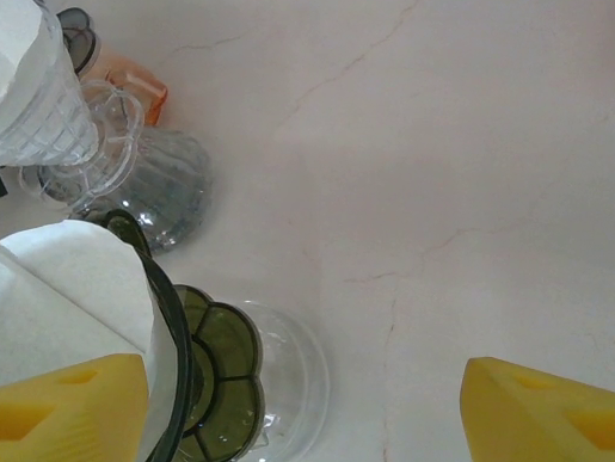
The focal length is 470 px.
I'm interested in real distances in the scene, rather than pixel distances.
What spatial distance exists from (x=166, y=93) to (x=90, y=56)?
0.085 meters

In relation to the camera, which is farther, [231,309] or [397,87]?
[397,87]

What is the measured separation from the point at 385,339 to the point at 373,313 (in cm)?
1.8

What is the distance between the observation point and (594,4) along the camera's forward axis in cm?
32.3

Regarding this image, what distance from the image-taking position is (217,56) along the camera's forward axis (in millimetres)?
427

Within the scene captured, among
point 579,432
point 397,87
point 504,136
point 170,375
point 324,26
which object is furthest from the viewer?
point 324,26

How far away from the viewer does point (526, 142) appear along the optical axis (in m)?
0.310

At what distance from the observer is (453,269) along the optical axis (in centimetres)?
30.1

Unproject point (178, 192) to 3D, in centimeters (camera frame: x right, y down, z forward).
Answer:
(-9.4, -2.8, 34.1)

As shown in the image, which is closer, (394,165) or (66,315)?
(66,315)

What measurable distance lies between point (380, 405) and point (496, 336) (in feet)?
0.265

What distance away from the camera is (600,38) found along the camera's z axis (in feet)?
1.032

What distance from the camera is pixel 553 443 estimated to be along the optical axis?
0.210ft

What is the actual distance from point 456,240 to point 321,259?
9.1 centimetres

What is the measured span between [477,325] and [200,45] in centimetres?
34.7

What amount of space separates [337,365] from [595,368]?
146 mm

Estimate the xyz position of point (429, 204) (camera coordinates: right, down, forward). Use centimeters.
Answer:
(8.2, -1.8, 31.8)

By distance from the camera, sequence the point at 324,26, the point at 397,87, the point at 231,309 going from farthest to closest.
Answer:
the point at 324,26 > the point at 397,87 > the point at 231,309

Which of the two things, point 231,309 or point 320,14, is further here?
point 320,14

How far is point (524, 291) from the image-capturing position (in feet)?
0.929

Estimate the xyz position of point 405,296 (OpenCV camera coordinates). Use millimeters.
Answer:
(63, 42, 305)

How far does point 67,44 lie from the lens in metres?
0.334

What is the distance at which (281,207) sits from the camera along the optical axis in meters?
0.356
